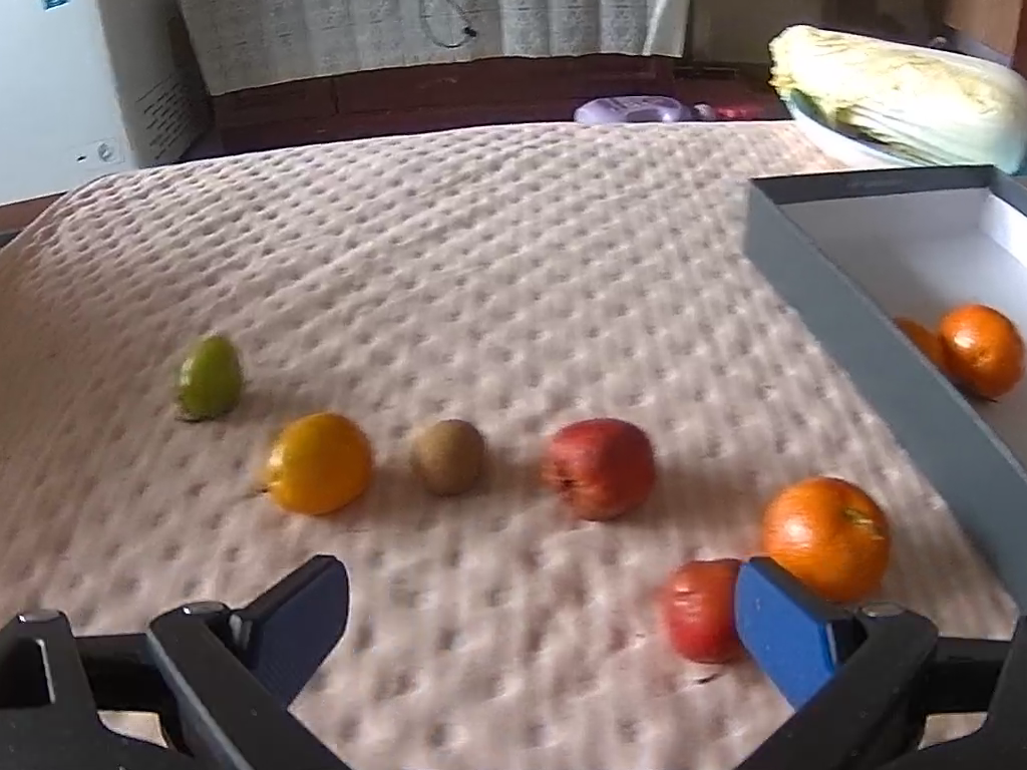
What's the red fruit at 598,464's width?
1.4 inches
Estimate how far from the lens the orange at 826,532 is.
7.9 inches
